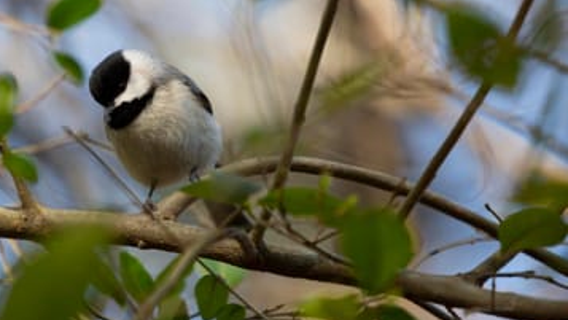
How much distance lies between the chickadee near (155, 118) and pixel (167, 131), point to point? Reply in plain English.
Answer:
Approximately 0.008m.
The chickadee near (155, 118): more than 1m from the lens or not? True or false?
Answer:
False
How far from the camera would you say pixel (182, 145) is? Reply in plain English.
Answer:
Close to 0.663m.
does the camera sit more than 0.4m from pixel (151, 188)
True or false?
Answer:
True
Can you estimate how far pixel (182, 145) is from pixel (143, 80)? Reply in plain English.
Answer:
My estimate is 0.038m.
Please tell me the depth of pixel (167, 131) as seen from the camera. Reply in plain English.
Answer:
Around 0.659m.
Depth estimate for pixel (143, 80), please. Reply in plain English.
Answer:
Somewhere near 0.678m.
